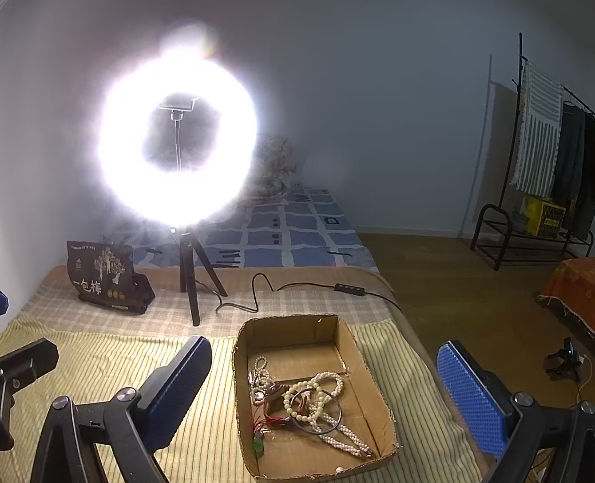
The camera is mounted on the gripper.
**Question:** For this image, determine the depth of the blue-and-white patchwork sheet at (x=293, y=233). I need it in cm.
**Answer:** Approximately 99 centimeters.

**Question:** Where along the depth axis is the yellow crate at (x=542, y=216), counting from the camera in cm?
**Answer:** Somewhere near 139 centimeters.

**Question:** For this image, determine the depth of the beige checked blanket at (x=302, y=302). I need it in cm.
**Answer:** Looks like 58 centimeters.

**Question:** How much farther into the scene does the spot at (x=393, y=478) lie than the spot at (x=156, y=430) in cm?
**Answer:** About 16 centimeters further away.

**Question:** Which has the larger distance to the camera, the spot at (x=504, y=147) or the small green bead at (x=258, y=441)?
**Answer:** The farther one is the spot at (x=504, y=147).

